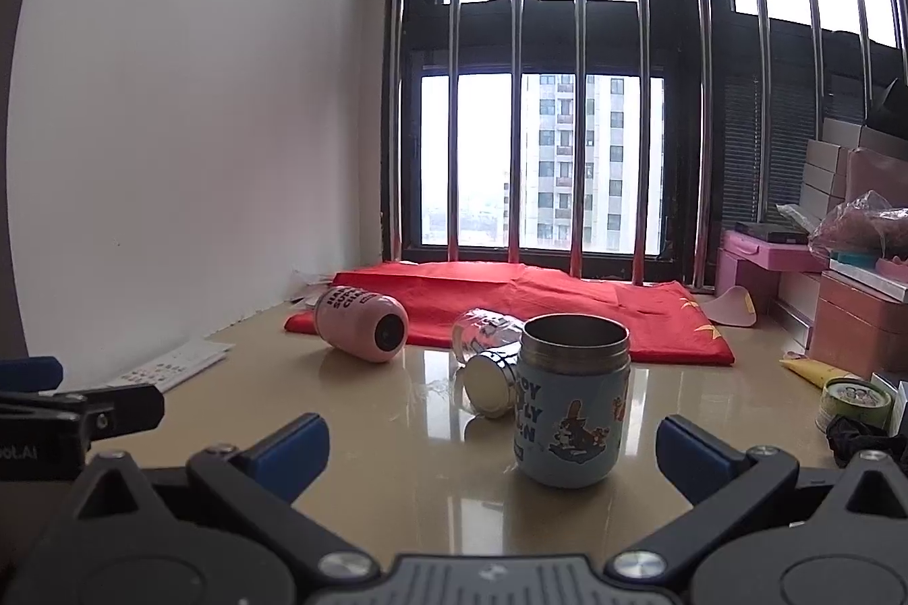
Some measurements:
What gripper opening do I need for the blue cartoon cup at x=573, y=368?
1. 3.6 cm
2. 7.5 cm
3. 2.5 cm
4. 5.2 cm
2.

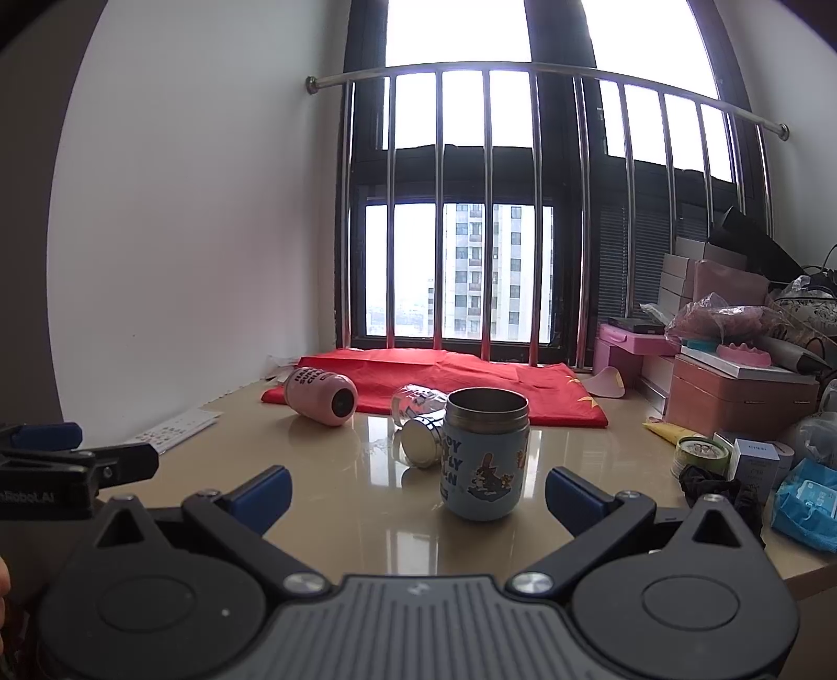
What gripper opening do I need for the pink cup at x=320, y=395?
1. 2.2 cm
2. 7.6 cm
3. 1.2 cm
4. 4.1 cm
2.

